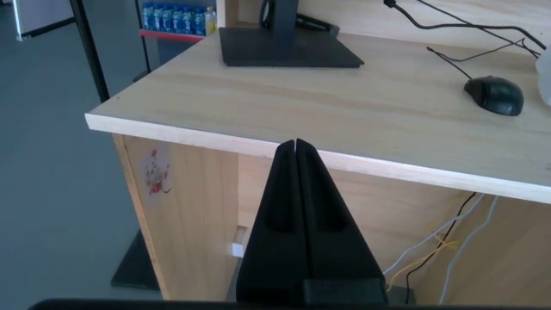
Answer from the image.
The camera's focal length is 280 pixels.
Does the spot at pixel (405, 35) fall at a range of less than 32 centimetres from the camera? No.
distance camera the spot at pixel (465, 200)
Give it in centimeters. 82.8 centimetres.
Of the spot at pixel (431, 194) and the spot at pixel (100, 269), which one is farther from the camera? The spot at pixel (100, 269).
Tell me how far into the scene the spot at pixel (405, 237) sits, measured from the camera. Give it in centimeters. 97.1 centimetres.
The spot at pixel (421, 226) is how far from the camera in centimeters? 92.5 centimetres.
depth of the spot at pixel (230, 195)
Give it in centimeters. 84.8 centimetres.
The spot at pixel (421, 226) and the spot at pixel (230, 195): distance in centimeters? 63.3 centimetres.
